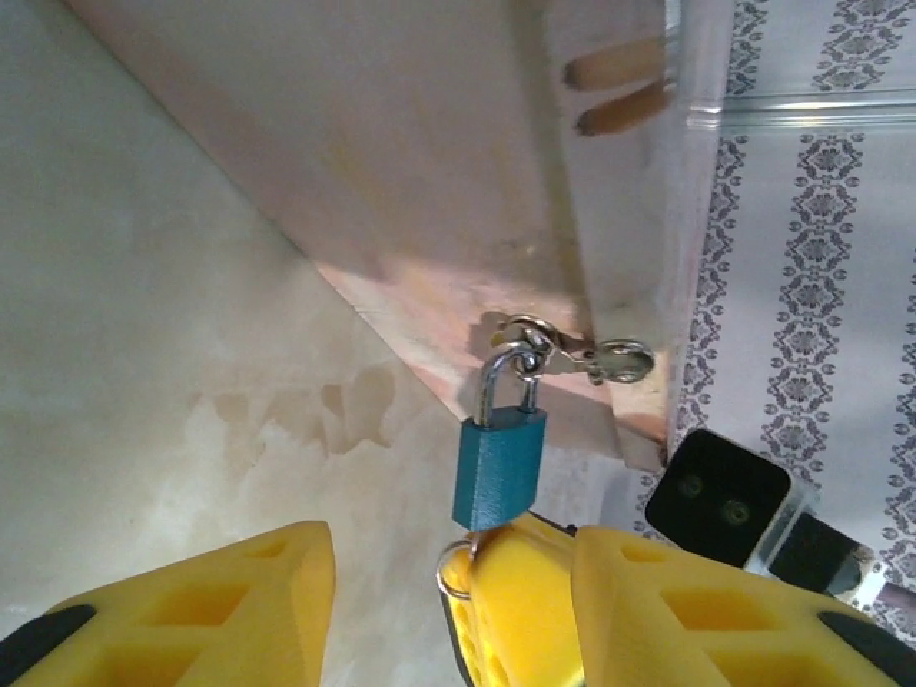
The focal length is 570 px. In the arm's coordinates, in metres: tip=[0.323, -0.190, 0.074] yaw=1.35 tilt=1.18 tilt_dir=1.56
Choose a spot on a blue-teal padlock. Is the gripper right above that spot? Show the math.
Blue-teal padlock: at (501, 450)
Where the gripper would land: (193, 482)
Error right in the picture: about 0.036 m
Error up in the picture: about 0.002 m
Picture right, in the arm's axes = (cos(yaw), sin(yaw)) = (cos(1.35), sin(1.35)) = (0.219, 0.976)
Picture up, in the arm's axes = (-sin(yaw), cos(yaw)) = (-0.976, 0.219)
Move = error right * picture right + error up * picture up = 0.036 * (0.219, 0.976) + 0.002 * (-0.976, 0.219) = (0.006, 0.036) m
New position = tip + move = (0.323, -0.190) + (0.006, 0.036) = (0.329, -0.154) m
Distance to move = sqrt(0.006^2 + 0.036^2) = 0.036 m
Lined up (within 0.02 m)? 0.036 >= 0.02, so no
